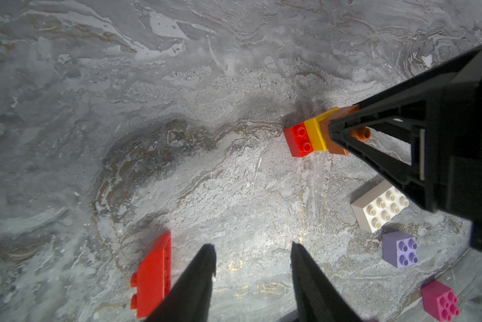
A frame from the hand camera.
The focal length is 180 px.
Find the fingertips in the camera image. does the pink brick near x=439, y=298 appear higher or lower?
The pink brick near x=439, y=298 is lower in the camera image.
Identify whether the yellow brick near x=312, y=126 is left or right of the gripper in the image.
For alignment with the yellow brick near x=312, y=126, the direction of travel is right.
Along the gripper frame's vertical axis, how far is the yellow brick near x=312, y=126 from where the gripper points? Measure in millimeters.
The TCP, moving up or down in the end effector's frame to center on the yellow brick near x=312, y=126, needs to go 31 mm up.
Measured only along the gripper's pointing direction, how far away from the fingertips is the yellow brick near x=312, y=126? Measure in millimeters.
Along the gripper's pointing direction, the yellow brick near x=312, y=126 lies ahead of the fingertips by 105 mm.
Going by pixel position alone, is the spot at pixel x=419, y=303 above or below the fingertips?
The spot at pixel x=419, y=303 appears below the fingertips in the photo.
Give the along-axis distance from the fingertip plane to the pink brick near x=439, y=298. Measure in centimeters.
The fingertips would draw level with the pink brick near x=439, y=298 after a forward move of 6.8 cm.
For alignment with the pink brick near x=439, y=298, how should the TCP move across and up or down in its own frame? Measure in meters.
Aligning the claw with the pink brick near x=439, y=298 in the tool frame takes 0.244 m right and 0.179 m down.
